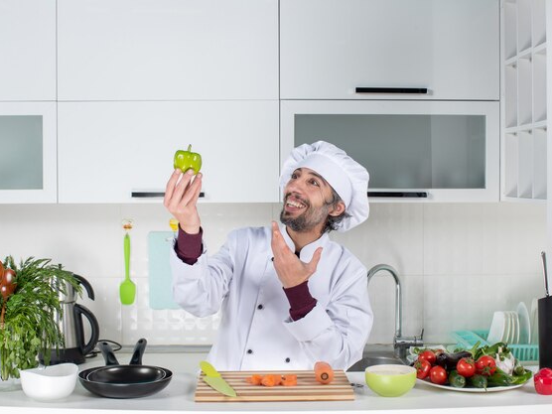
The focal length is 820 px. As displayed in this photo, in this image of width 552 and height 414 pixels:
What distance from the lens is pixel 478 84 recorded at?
295 centimetres

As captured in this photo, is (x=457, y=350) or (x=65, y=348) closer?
(x=457, y=350)

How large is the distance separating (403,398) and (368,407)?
0.11 m

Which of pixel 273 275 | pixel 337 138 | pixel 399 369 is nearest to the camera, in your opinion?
pixel 399 369

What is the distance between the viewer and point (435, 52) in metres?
2.93

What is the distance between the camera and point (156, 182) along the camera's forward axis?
289cm

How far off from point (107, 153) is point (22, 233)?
675mm

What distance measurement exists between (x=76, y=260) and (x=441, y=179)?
1483 mm

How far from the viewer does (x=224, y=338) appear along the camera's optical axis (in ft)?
8.16

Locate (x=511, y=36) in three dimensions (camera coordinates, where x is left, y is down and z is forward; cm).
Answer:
(-84, -61, 291)

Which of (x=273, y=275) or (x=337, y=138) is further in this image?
(x=337, y=138)

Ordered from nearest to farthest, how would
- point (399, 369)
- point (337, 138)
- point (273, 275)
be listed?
point (399, 369)
point (273, 275)
point (337, 138)

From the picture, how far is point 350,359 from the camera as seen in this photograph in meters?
2.27

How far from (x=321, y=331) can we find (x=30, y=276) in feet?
2.40

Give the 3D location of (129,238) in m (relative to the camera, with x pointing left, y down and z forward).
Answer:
(0.59, 0.13, 3.29)

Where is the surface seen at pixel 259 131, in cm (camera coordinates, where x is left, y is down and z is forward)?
(6, -27, 289)

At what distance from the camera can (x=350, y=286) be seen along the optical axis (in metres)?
2.45

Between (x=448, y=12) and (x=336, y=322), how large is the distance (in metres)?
1.28

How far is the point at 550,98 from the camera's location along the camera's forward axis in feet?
8.17

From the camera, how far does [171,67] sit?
2.89 metres

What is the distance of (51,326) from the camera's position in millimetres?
1967

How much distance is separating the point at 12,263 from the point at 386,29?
5.16 feet

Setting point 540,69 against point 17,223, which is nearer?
point 540,69
